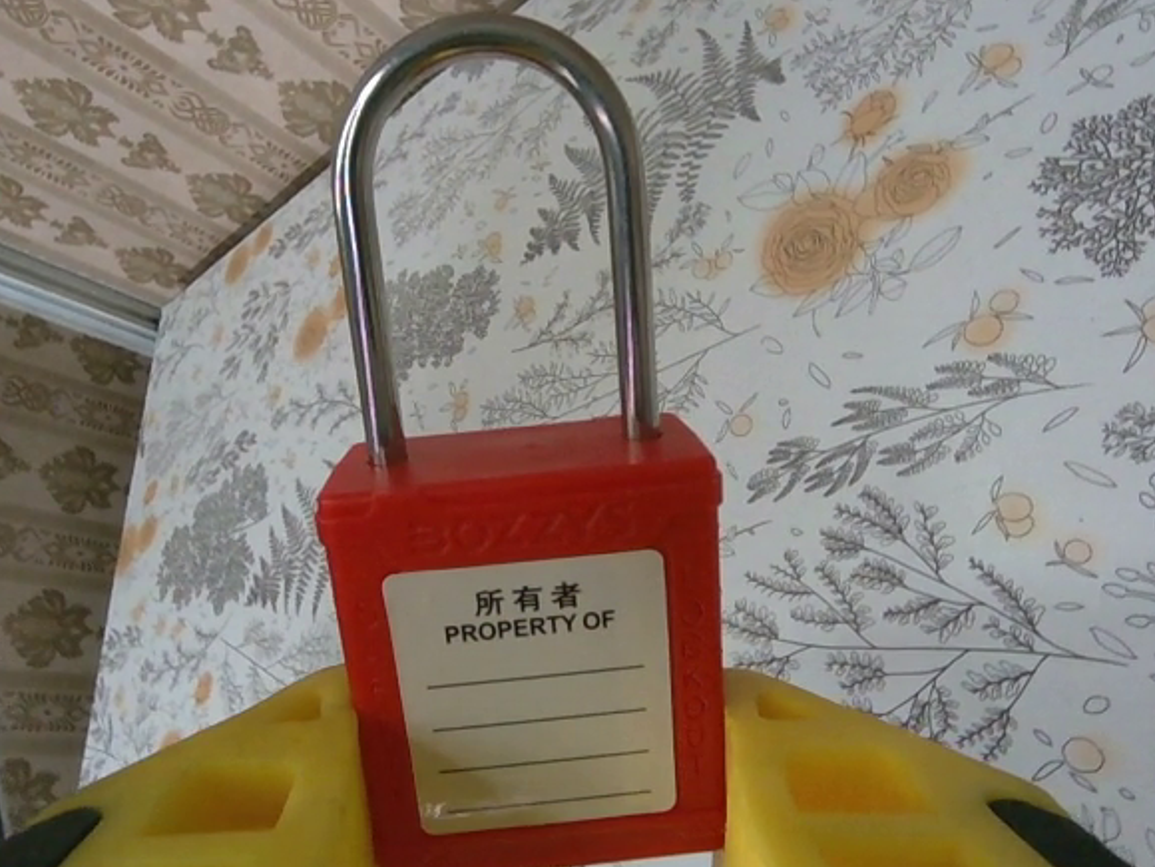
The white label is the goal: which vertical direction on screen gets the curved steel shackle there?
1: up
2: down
2
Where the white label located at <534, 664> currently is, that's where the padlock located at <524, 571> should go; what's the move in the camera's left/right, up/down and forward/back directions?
right: 0.1 centimetres, down: 1.0 centimetres, forward: 0.3 centimetres
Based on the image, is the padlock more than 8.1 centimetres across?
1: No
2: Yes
1
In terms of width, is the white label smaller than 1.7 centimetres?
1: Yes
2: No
2
